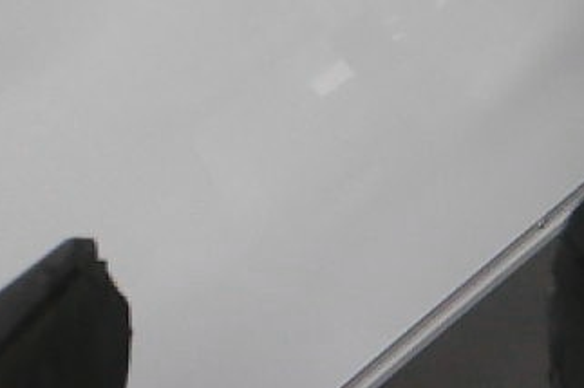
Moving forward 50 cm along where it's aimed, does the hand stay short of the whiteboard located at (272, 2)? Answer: no
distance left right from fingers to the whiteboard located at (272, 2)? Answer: 2 cm to the left
